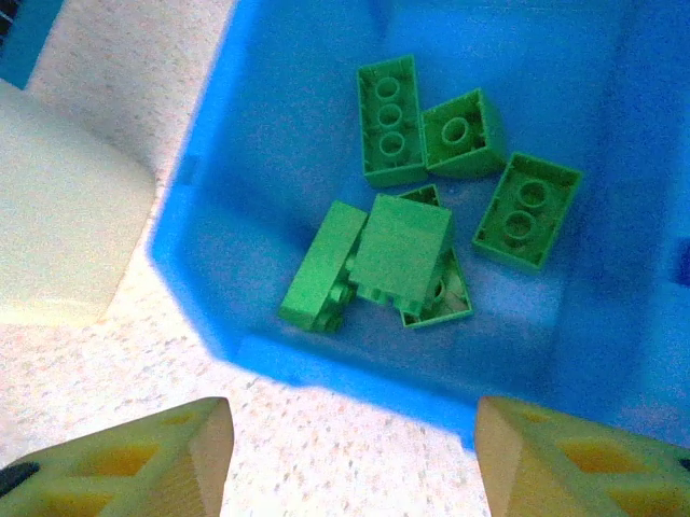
If the long green plastic brick near 519,228 drifted to the left in the image, would it gain clearance from the green lego near 386,85?
no
Moving a pointer leftward across the image, is the long green plastic brick near 519,228 reached after the green lego near 386,85?
no
Which of the image's two halves, right or left, should you print if you want the part of the blue tray near 585,338 in the print?
right
